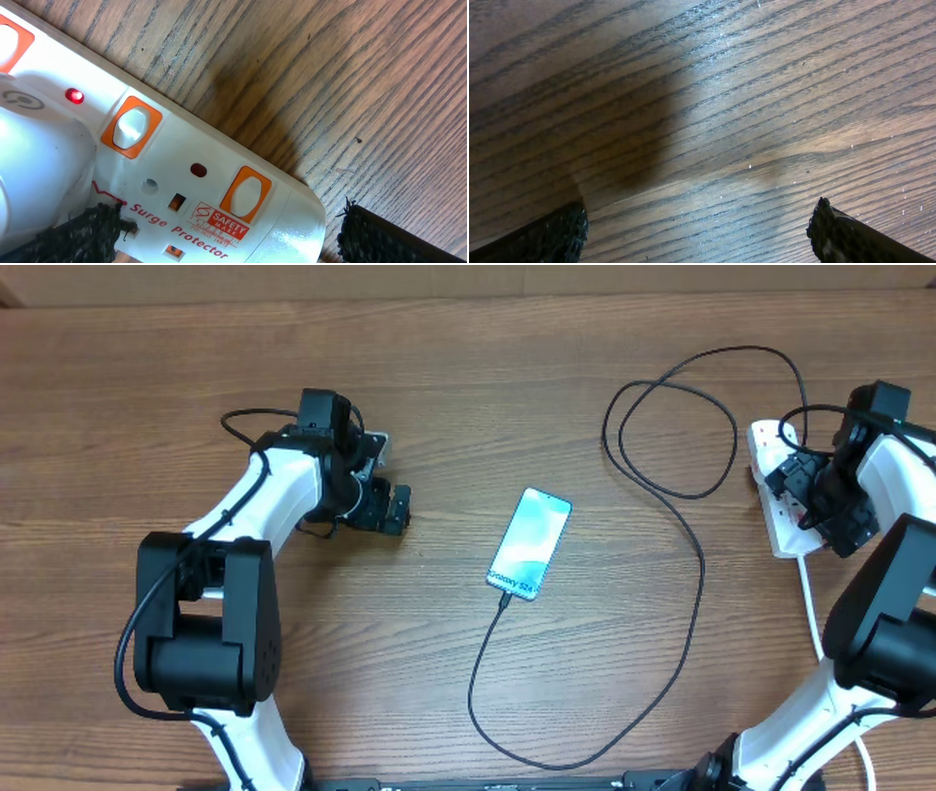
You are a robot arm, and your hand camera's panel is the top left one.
Say whether the orange-framed switch at (131, 126) is located less than 0.07 m from the camera that shot this. (yes/no) No
From this vantage point, how far off is the socket at (218, 175)? (Unit: m) Roughly is fine. Use a full sentence. In camera coordinates, the socket at (218, 175) has a depth of 0.10 m.
How much is the distance from the orange-framed switch at (131, 126) to the socket at (218, 175)? (Unit: m) Roughly is fine. Use a full sentence. A string stretched from the orange-framed switch at (131, 126) to the socket at (218, 175) would measure 0.04 m.
What distance is there between point (105, 107) and the red lamp at (74, 95)? (Unit: m) Roughly is fine. Use a full sentence. Measured in 3D, the distance from point (105, 107) to the red lamp at (74, 95) is 0.01 m.
Estimate the camera's range to the red lamp at (74, 95). (Unit: m) Roughly is fine. Use a full sentence. The camera is separated from the red lamp at (74, 95) by 0.09 m.
What's the camera's distance to point (247, 204)? (Unit: m) Roughly is fine. Use a full sentence. The distance between the lens and point (247, 204) is 0.10 m.
What depth would a depth sensor at the camera report for point (220, 169)? (Unit: m) Roughly is fine. Use a full sentence. The depth of point (220, 169) is 0.10 m.
